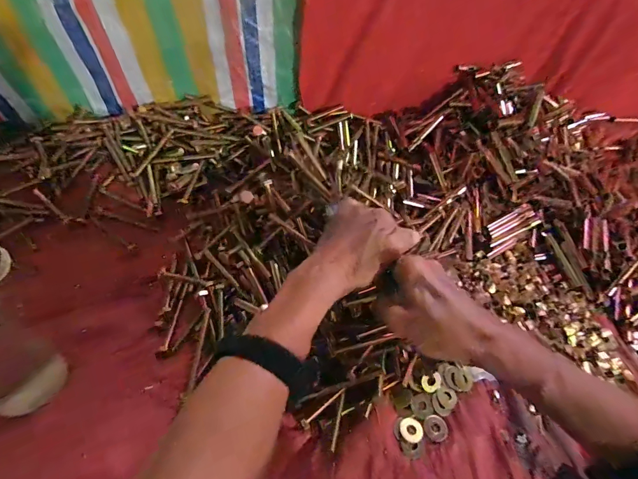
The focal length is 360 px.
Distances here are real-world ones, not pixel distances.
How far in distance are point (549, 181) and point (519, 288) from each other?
0.187m

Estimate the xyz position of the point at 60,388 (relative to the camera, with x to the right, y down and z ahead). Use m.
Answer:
(-0.249, 0.144, 0.343)

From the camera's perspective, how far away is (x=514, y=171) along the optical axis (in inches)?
21.53

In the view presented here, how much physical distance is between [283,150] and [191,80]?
19.1cm

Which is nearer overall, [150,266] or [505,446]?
[505,446]

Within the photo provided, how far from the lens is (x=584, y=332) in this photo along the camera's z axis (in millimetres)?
442

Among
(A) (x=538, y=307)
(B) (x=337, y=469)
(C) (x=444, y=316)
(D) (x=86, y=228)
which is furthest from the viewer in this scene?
(D) (x=86, y=228)

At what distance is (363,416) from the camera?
1.253 feet

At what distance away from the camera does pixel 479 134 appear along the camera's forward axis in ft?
1.860

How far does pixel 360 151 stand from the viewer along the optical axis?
2.083 feet

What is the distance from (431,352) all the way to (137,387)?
0.307 metres

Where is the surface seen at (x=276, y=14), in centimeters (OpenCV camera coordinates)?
(-6.3, -33.0, 52.3)

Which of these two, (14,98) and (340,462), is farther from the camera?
(14,98)

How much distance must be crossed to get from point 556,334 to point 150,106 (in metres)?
0.696

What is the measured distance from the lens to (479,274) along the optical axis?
494 millimetres

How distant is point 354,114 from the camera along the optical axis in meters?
0.649

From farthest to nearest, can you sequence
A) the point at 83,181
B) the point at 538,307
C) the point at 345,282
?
the point at 83,181 > the point at 538,307 > the point at 345,282

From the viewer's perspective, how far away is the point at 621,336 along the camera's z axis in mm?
456

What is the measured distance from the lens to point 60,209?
53.2cm

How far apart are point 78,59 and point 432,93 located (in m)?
0.577

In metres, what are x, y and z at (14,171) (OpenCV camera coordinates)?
(-0.476, -0.106, 0.558)

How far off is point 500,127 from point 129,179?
593 mm

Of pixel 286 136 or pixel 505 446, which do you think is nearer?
pixel 505 446
